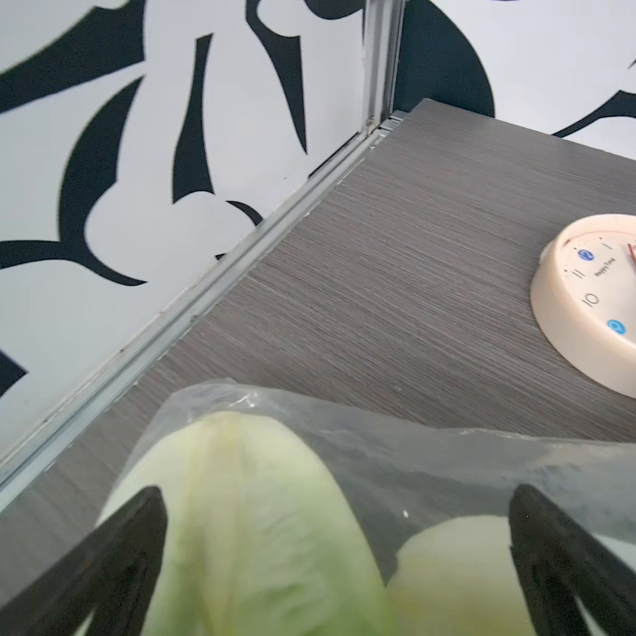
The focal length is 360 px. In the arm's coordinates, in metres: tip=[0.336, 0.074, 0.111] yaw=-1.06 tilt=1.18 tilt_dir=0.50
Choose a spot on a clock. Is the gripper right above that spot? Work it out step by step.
Clock: at (634, 288)
Spot straight below the gripper: (326, 561)
Error right in the picture ≈ 0.194 m
Error up in the picture ≈ 0.131 m
Picture right, in the arm's axes = (cos(yaw), sin(yaw)) = (cos(-1.06), sin(-1.06)) = (0.489, -0.872)
Picture up, in the arm's axes = (-sin(yaw), cos(yaw)) = (0.872, 0.489)
Move = error right × picture right + error up × picture up = 0.194 × (0.489, -0.872) + 0.131 × (0.872, 0.489) = (0.209, -0.105) m
Goal = tip + move = (0.336, 0.074) + (0.209, -0.105) = (0.545, -0.031) m
Length of the move = √(0.209² + (-0.105)²) = 0.234 m
Lined up (within 0.02 m)? 0.234 ≥ 0.02, so no
